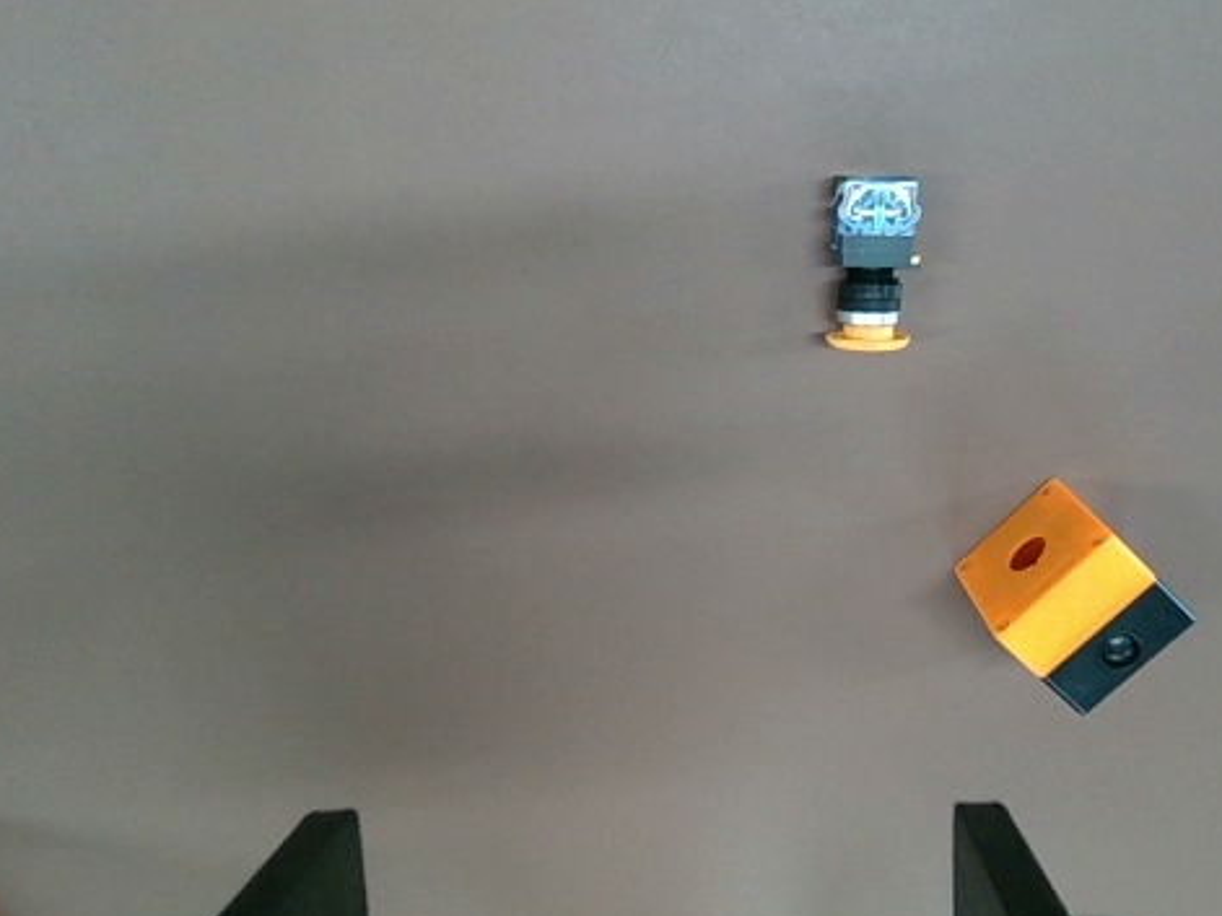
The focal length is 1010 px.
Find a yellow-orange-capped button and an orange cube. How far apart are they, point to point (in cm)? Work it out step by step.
Yellow-orange-capped button: at (873, 260), depth ≈ 44.3 cm
Orange cube: at (1070, 590), depth ≈ 45.2 cm
Difference in the image plane ≈ 17.2 cm
Depth difference = 45.2 - 44.3 = 0.9 cm
Straight-line distance = √(difference in the image plane² + depth difference²) = √(17.2² + 0.9²) = 17.2 cm
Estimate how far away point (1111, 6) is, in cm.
43.7
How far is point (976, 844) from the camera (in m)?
0.143
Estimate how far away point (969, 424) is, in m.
0.499
